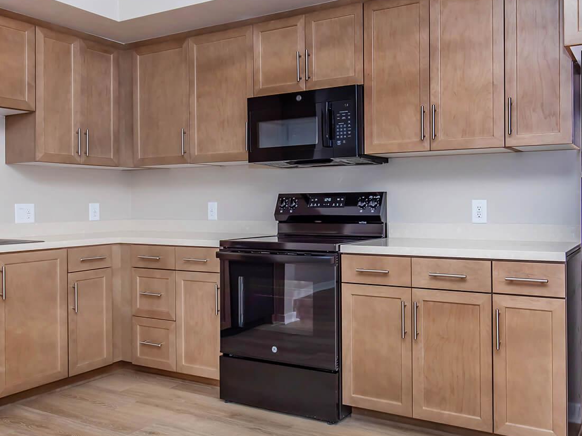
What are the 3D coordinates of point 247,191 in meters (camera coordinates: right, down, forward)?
(-0.27, -0.18, 4.00)

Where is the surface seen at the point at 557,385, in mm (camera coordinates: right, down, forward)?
(1096, 680, 2386)

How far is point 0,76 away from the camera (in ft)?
11.2

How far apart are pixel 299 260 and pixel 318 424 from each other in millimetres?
801

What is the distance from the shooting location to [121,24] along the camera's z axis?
12.0 feet

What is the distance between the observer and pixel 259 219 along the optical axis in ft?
12.9

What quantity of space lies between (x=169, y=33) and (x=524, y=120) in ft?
7.72

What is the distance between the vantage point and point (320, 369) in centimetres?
300

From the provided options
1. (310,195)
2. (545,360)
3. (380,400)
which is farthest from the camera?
(310,195)

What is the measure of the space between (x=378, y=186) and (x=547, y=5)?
1.33 m

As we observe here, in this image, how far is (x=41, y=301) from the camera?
346 centimetres

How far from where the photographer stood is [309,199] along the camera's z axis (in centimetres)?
357

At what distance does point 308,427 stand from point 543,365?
1151 mm

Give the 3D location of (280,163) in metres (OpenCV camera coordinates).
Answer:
(-0.04, -0.32, 3.45)

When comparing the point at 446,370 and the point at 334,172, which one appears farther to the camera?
the point at 334,172

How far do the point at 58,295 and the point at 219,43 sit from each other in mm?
1733

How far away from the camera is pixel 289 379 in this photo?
3.10 meters

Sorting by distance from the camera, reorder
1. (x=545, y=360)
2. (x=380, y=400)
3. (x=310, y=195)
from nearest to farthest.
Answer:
(x=545, y=360)
(x=380, y=400)
(x=310, y=195)

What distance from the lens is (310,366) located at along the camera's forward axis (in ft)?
9.95

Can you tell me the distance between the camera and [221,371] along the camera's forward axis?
3.33 meters

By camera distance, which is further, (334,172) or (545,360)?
(334,172)

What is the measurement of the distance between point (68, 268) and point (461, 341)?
2.26m

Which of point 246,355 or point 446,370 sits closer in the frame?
point 446,370
